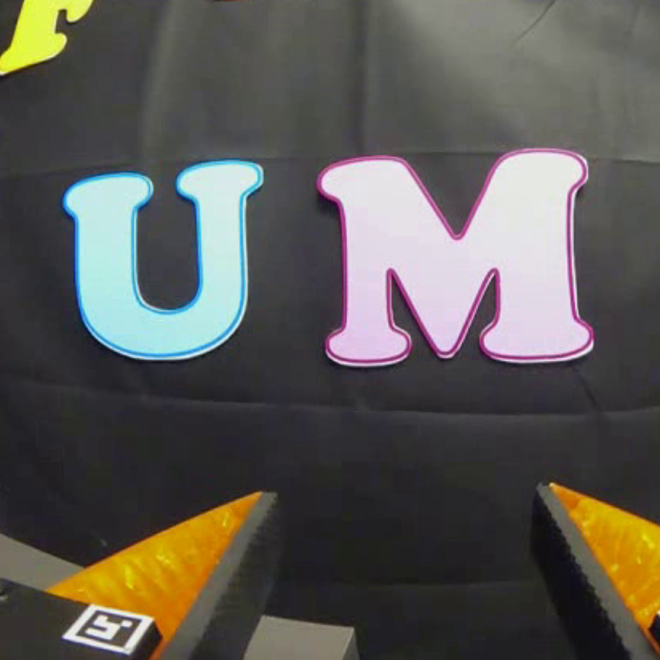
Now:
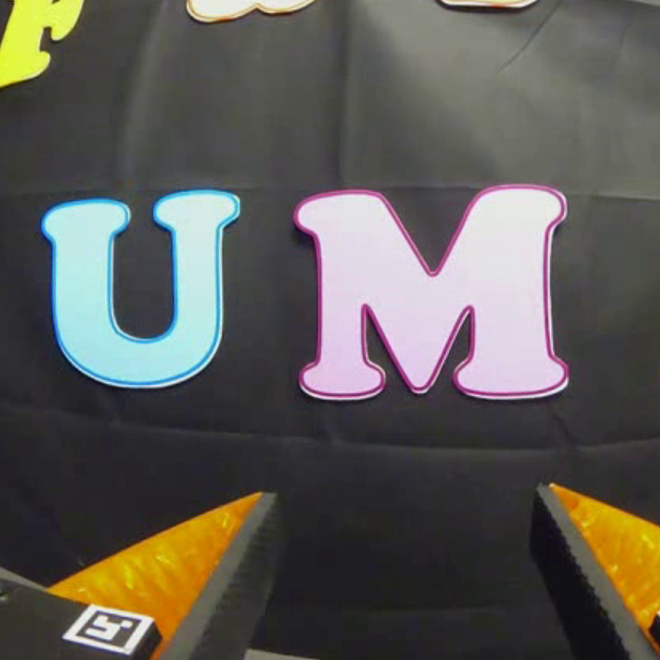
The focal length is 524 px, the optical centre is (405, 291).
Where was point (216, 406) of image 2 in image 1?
[241, 376]
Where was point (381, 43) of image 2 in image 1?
[398, 14]
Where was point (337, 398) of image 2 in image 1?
[363, 365]
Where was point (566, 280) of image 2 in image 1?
[589, 242]
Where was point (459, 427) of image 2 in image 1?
[485, 393]
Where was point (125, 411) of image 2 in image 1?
[150, 384]
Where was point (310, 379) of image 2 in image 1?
[336, 346]
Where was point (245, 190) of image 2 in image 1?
[267, 160]
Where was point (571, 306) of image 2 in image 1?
[594, 268]
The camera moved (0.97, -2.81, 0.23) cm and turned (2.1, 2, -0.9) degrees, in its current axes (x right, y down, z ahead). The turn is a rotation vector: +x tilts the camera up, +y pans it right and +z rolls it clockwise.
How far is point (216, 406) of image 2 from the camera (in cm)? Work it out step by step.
In image 1: (241, 376)
Lens distortion: too large to triangulate
Estimated depth ≈ 70.8 cm
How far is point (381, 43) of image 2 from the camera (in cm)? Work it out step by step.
In image 1: (398, 14)
Lens distortion: too large to triangulate
Estimated depth ≈ 71.7 cm
